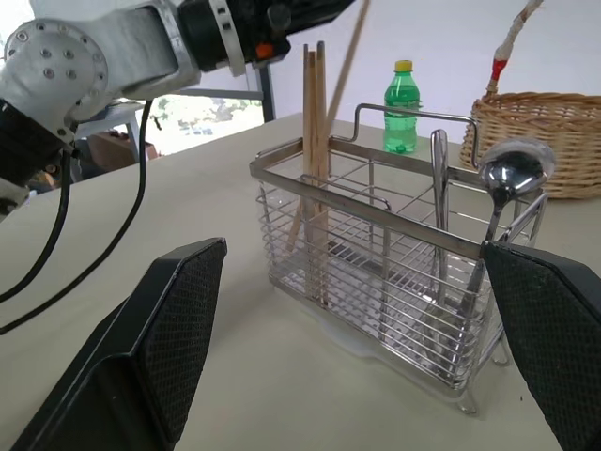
The depth of the point at x=560, y=294 is 7.0 centimetres.
The depth of the point at x=381, y=346 is 29.4 centimetres.
The depth of the point at x=482, y=174 is 23.4 centimetres.
The depth of the point at x=404, y=319 is 29.2 centimetres.
The depth of the point at x=431, y=413 is 25.0 centimetres.
